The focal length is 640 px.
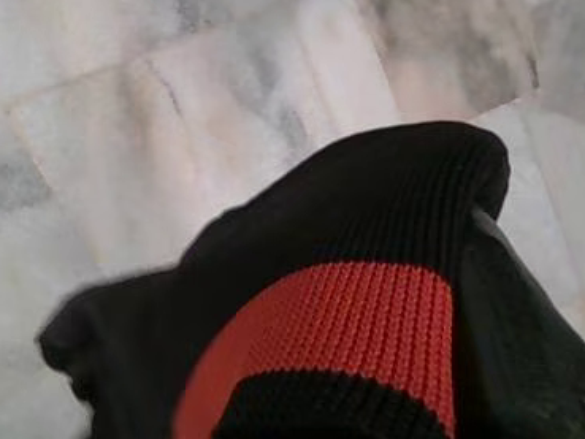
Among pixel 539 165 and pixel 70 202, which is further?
pixel 539 165

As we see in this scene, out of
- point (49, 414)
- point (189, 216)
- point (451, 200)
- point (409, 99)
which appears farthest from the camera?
point (409, 99)

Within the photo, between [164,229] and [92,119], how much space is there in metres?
0.178

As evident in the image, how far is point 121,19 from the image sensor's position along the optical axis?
0.918m

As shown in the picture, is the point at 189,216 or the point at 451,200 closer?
the point at 451,200

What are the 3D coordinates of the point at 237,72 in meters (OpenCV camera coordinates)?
(-0.082, -0.218, 0.953)

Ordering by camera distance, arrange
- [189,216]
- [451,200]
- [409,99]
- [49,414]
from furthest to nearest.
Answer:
[409,99]
[189,216]
[49,414]
[451,200]

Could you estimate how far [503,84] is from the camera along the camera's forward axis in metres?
1.109

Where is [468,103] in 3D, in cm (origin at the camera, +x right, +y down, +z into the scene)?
(29.4, -19.3, 107.4)

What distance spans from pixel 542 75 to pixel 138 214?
75.7cm

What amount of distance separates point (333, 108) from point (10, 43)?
0.466 metres

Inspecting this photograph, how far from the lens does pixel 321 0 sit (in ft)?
3.407

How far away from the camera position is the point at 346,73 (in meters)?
1.013

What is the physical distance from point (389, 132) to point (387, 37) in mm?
1014

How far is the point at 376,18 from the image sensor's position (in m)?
1.065

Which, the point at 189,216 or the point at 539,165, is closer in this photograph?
the point at 189,216

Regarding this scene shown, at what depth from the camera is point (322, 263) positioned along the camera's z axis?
0.226ft

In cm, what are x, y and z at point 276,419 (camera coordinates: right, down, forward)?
(-0.2, 2.0, 6.6)

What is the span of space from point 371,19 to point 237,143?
1.101ft

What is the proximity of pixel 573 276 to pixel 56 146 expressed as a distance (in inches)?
31.82

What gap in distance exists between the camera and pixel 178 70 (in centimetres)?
92.4

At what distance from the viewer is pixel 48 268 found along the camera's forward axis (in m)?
0.796

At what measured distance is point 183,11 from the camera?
3.125ft
